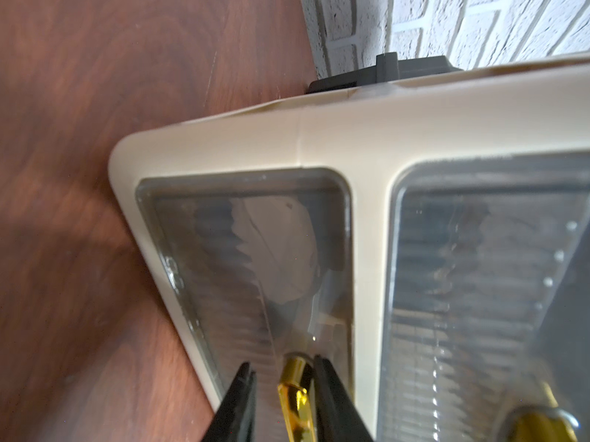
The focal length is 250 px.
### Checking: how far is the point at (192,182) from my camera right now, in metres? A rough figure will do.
0.07

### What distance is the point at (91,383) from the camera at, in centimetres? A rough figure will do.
8

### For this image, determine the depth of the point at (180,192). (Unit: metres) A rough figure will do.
0.07

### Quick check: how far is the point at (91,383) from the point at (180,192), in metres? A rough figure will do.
0.06

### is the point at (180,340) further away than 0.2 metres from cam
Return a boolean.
false

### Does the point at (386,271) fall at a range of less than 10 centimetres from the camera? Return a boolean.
true

